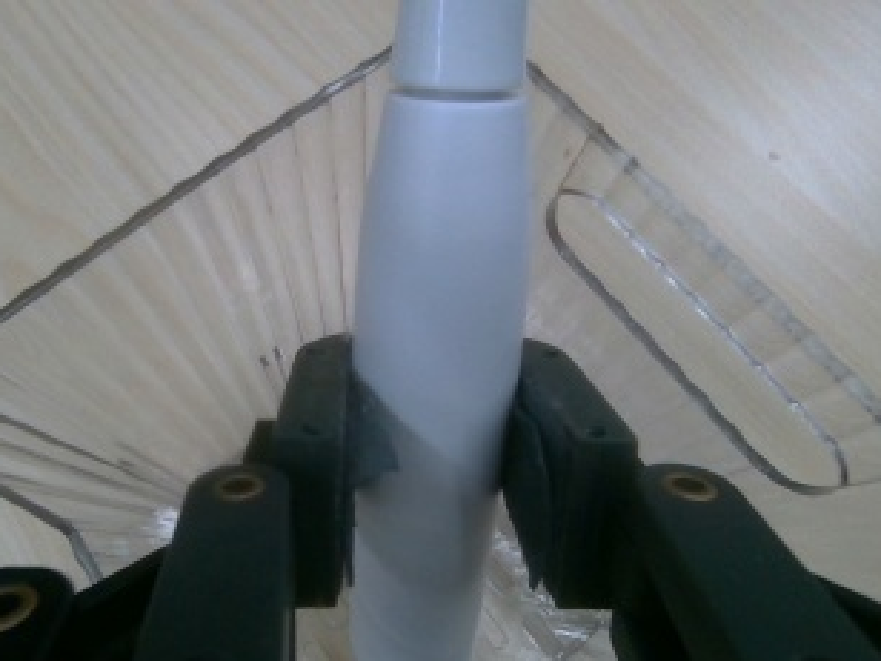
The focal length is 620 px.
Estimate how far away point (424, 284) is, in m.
0.080
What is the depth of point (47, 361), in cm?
18.9
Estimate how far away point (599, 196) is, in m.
0.216
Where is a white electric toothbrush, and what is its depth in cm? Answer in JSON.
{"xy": [441, 270], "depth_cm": 7.9}
